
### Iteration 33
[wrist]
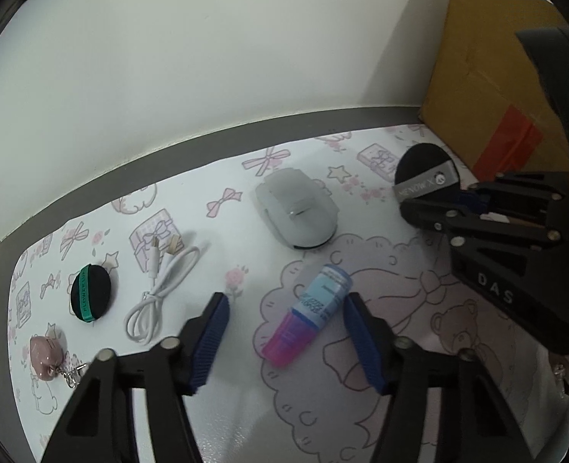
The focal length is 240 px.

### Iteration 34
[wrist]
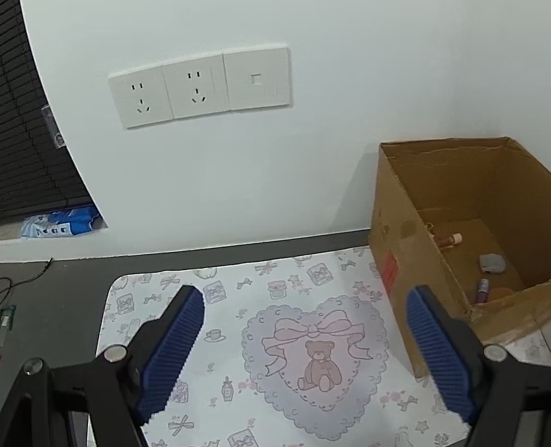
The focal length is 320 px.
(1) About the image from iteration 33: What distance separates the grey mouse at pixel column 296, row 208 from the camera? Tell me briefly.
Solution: Maybe 14.3 centimeters.
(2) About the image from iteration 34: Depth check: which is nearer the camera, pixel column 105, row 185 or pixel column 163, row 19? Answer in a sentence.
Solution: The closer one is pixel column 163, row 19.
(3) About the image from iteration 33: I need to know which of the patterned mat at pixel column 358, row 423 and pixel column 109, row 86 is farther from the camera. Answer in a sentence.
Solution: That would be pixel column 109, row 86.
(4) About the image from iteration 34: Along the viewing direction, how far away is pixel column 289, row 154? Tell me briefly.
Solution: 49.1 centimeters.
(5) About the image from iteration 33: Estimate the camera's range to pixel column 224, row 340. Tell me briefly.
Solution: 11.4 centimeters or so.
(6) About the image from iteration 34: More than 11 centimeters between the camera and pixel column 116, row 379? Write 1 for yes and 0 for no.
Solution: 0
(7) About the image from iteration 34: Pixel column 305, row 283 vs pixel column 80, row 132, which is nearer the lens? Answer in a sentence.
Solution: Pixel column 80, row 132 is the nearer one.
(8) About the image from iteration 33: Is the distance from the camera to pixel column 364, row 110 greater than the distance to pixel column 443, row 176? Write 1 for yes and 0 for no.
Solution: 1
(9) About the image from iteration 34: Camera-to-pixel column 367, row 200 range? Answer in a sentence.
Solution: It's roughly 57.2 centimeters from the lens.
